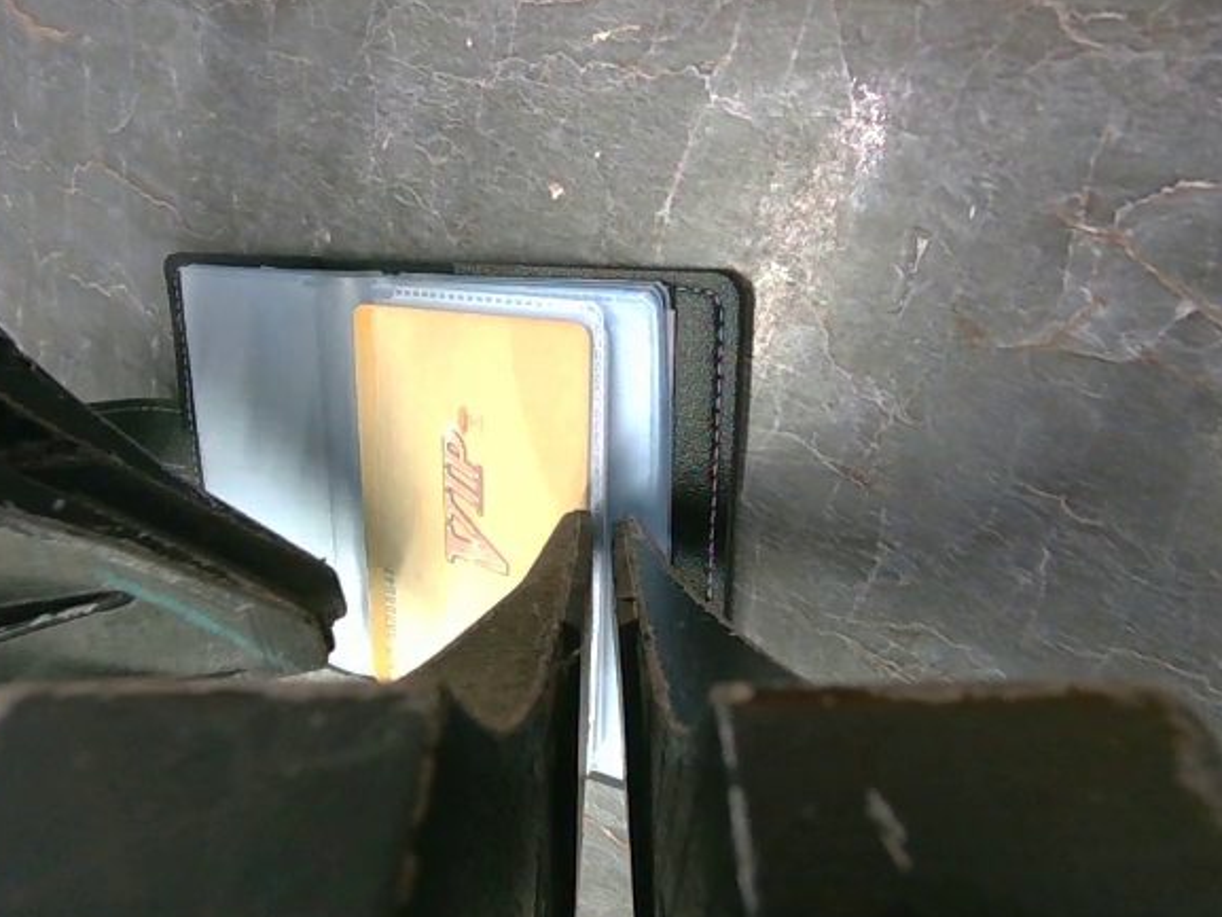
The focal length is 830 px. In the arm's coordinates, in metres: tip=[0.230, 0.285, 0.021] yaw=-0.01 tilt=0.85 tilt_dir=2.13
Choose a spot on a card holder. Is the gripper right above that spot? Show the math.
Card holder: at (712, 303)
Spot straight below the gripper: (632, 516)
Offset right in the picture ≈ 0.018 m
Offset up in the picture ≈ 0.040 m
Picture right, in the arm's axes = (cos(yaw), sin(yaw)) = (cos(-0.01), sin(-0.01)) = (1.000, -0.010)
Picture up, in the arm's axes = (-sin(yaw), cos(yaw)) = (0.010, 1.000)
Move = offset right × picture right + offset up × picture up = 0.018 × (1.000, -0.010) + 0.040 × (0.010, 1.000) = (0.018, 0.040) m
Target = tip + move = (0.230, 0.285) + (0.018, 0.040) = (0.248, 0.325) m
Length of the move = √(0.018² + 0.040²) = 0.044 m
Lined up (within 0.02 m)? 0.044 ≥ 0.02, so no
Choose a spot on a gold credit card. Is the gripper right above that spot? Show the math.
Gold credit card: at (473, 401)
Spot straight below the gripper: (632, 516)
Offset right in the picture ≈ -0.029 m
Offset up in the picture ≈ 0.022 m
Picture right, in the arm's axes = (cos(yaw), sin(yaw)) = (cos(-0.01), sin(-0.01)) = (1.000, -0.010)
Picture up, in the arm's axes = (-sin(yaw), cos(yaw)) = (0.010, 1.000)
Move = offset right × picture right + offset up × picture up = -0.029 × (1.000, -0.010) + 0.022 × (0.010, 1.000) = (-0.029, 0.022) m
Target = tip + move = (0.230, 0.285) + (-0.029, 0.022) = (0.201, 0.307) m
Length of the move = √((-0.029)² + 0.022²) = 0.036 m
Lined up (within 0.02 m)? 0.036 ≥ 0.02, so no
